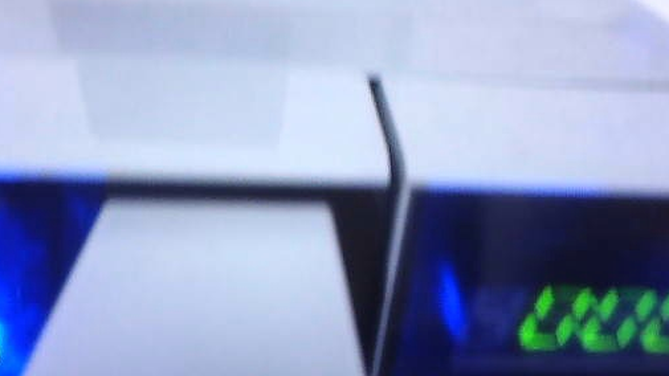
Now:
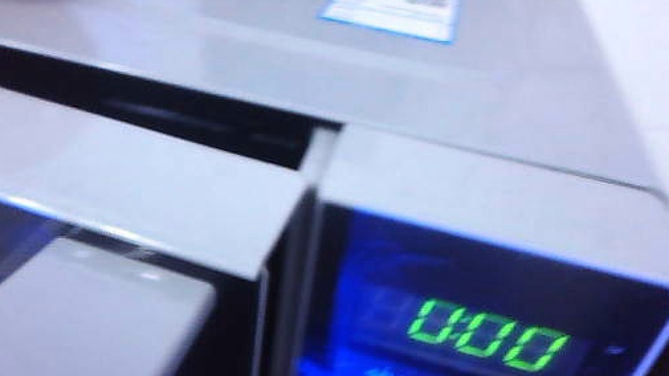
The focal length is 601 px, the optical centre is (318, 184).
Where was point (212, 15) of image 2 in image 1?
out of view
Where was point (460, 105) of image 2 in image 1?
[495, 34]
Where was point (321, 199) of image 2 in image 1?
[406, 184]
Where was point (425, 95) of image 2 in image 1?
[449, 31]
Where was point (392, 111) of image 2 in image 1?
[425, 55]
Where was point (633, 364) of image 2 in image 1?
out of view
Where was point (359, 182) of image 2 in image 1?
[448, 150]
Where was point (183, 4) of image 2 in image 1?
out of view
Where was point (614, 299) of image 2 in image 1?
out of view
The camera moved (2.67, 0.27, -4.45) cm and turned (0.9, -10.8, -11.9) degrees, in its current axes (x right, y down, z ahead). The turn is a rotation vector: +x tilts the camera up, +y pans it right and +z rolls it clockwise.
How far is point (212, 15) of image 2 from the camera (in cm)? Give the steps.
Match in image 1: out of view, so can't triangulate
Depth by eye ~ 18.9 cm
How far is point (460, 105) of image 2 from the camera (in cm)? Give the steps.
Match in image 1: (495, 34)
Lens distortion: small
Corrected for the turn = (495, 34) rotated by (-0.9, 10.8, 11.9) degrees = (655, 87)
Disparity in x = 655 - 460 = 195 px
Pixels from centre = 655 - 318 = 337 px
Depth = (focal length * move right - pixels from centre * move ahead) / disparity = (601 * 2.67 - 337 * (-4.45)) / 195 = (1604.67 - (-1499.65)) / 195 = 3104.32 / 195 = 15.9 cm
